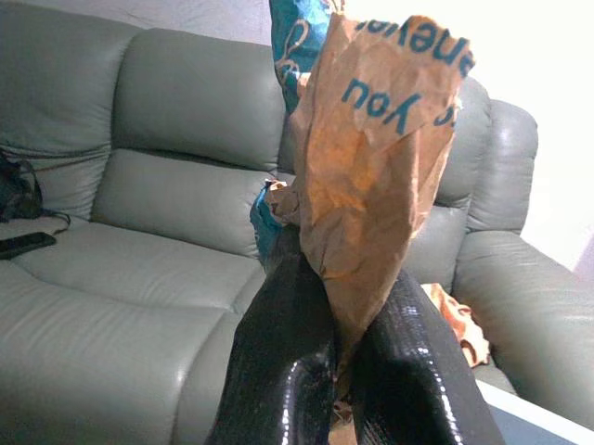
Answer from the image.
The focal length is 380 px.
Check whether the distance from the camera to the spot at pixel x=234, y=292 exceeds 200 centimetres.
no
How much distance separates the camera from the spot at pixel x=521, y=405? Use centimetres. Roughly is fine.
37 centimetres
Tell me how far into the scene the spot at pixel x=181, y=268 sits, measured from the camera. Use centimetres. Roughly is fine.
91 centimetres
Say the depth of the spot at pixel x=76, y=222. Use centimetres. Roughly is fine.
105 centimetres
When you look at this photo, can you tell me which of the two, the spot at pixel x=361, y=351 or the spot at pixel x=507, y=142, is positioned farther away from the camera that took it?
the spot at pixel x=507, y=142
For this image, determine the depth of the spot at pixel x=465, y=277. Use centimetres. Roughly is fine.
93 centimetres
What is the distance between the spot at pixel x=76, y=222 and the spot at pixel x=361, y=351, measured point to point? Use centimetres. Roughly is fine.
116 centimetres
